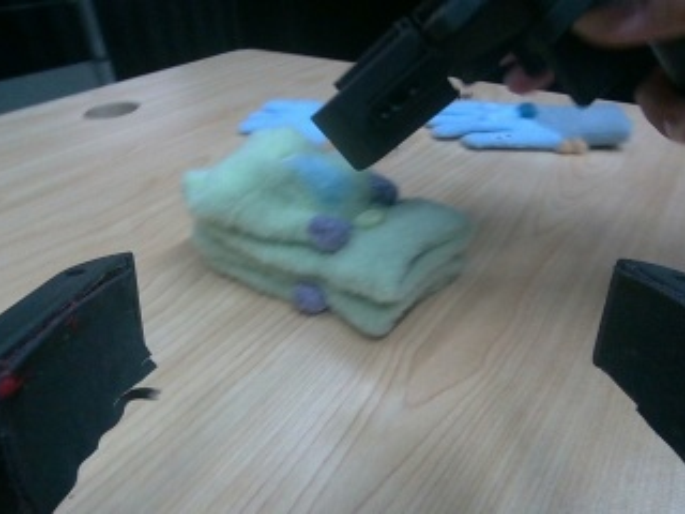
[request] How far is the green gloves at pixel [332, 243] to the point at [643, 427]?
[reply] It's about 0.119 m.
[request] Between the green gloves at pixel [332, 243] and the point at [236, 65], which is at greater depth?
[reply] The point at [236, 65].
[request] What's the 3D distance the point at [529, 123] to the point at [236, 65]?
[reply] I get 0.367 m.
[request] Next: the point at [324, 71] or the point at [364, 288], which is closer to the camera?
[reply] Pretty sure it's the point at [364, 288].
